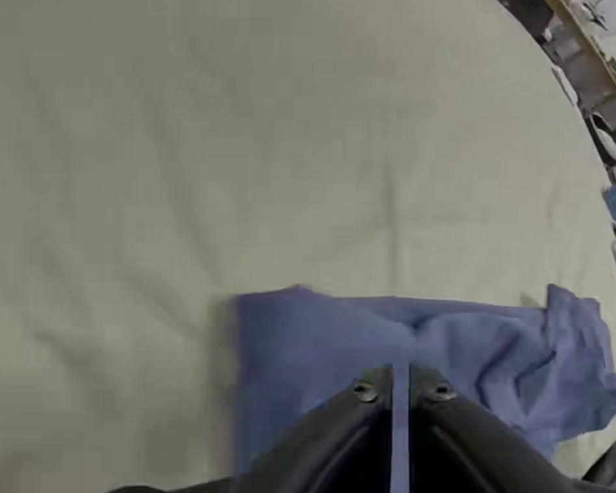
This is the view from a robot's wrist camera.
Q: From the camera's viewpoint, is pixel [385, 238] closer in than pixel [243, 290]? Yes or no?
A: no
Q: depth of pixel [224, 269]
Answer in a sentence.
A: It's 17.4 cm away.
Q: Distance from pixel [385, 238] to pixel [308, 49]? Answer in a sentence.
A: I get 15.5 cm.
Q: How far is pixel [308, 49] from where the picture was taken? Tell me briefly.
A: 25.7 cm from the camera.
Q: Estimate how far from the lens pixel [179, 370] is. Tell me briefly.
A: Around 14.9 cm.
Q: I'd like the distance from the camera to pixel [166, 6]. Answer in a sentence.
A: The camera is 19.6 cm from pixel [166, 6].
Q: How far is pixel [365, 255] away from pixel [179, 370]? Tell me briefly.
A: approx 12.6 cm
